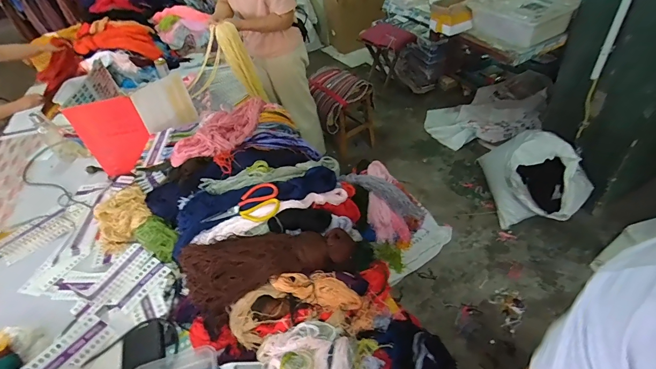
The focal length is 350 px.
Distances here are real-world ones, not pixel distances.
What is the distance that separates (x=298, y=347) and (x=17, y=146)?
64.77 inches

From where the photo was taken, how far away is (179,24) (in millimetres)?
2077

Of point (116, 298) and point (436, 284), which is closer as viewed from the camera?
point (116, 298)

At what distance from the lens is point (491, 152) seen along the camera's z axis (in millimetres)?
1874

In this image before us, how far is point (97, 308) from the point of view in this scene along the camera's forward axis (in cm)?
92.7

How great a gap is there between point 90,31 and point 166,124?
3.528 feet

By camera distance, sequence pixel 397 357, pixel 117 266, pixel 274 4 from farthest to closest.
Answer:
pixel 274 4 > pixel 117 266 > pixel 397 357

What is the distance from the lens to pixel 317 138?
1945 mm

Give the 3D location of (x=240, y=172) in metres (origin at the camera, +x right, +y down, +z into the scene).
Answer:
(-0.245, -0.034, 0.985)

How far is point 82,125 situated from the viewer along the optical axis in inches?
48.61

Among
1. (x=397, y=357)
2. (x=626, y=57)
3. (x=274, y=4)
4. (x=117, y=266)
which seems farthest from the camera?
(x=274, y=4)

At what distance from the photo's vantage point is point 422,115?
2533 mm

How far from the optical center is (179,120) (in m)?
1.361

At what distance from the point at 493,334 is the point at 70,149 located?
186.4 cm

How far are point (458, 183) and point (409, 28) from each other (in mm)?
1166

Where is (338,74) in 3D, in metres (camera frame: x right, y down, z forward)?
(0.062, -0.619, 1.984)

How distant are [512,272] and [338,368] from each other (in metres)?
1.100

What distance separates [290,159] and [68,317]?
2.391 feet

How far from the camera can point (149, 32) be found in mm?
1958

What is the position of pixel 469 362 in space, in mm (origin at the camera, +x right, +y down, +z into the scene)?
(507, 635, 1262)

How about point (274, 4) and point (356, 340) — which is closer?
point (356, 340)

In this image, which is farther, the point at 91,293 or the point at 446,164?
the point at 446,164

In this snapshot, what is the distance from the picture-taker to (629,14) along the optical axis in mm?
1153
